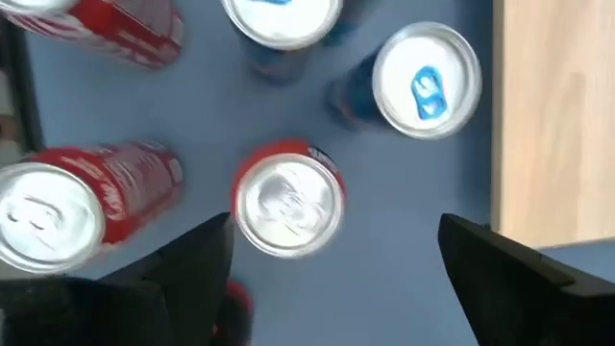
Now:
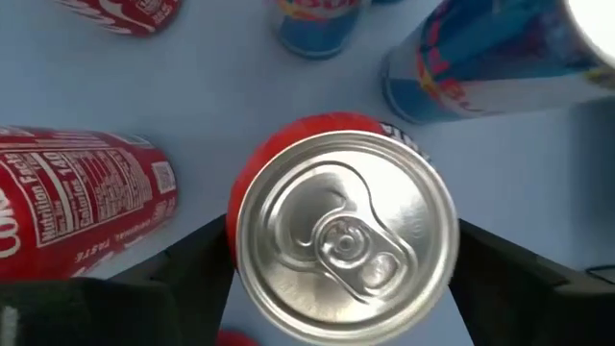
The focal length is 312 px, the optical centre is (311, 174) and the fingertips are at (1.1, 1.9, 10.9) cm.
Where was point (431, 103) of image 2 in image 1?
[353, 125]
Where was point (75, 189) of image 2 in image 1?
[139, 182]
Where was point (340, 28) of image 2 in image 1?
[294, 70]
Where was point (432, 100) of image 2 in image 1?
[352, 122]
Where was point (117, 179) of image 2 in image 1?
[154, 174]
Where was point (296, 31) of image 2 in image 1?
[264, 70]
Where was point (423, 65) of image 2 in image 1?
[346, 105]
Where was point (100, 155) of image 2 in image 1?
[143, 159]
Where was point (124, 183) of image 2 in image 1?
[157, 176]
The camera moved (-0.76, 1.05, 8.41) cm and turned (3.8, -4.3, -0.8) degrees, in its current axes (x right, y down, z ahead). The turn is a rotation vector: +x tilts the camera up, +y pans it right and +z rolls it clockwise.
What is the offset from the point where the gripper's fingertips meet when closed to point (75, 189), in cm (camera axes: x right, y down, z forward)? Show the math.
Same point in image 1: (139, 182)
Lens distortion: small
Corrected for the turn = (139, 182) rotated by (-3.8, 4.3, 0.8) degrees = (168, 200)
Parallax in x = 168 - 75 = 93 px
Pixels from centre = 168 - 311 = -143 px
Depth = (focal length * move right - pixels from centre * move ahead) / parallax = (312 * (-0.76) - (-143) * 8.41) / 93 = (-237.12 - (-1202.63)) / 93 = 965.51 / 93 = 10.4 cm
Right of the camera = (x - centre x) * depth / focal length = (75 - 311) * 10.4 / 312 = -7.9 cm
Down from the camera = (y - centre y) * depth / focal length = (189 - 174) * 10.4 / 312 = 0.5 cm
From the fingertips = (right, down, depth) - fingertips = (-7.9, 0.5, 10.4) - (1.1, 1.9, 10.9) = (-9.0, -1.4, -0.5) cm
Would closing now pinch that exact spot? no
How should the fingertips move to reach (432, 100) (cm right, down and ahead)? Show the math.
Same point in image 1: (352, 122)
Lens distortion: small
Corrected for the turn = (352, 122) rotated by (-3.8, 4.3, 0.8) degrees = (376, 143)
Parallax in x = 376 - 432 = -56 px
Pixels from centre = 376 - 311 = 65 px
Depth = (focal length * move right - pixels from centre * move ahead) / parallax = (312 * (-0.76) - 65 * 8.41) / (-56) = (-237.12 - 546.65) / (-56) = -783.77 / (-56) = 14.0 cm
Right of the camera = (x - centre x) * depth / focal length = (432 - 311) * 14.0 / 312 = 5.4 cm
Down from the camera = (y - centre y) * depth / focal length = (100 - 174) * 14.0 / 312 = -3.3 cm
From the fingertips = (right, down, depth) - fingertips = (5.4, -3.3, 14.0) - (1.1, 1.9, 10.9) = (4.3, -5.2, 3.1) cm
Would closing now pinch that exact spot? no
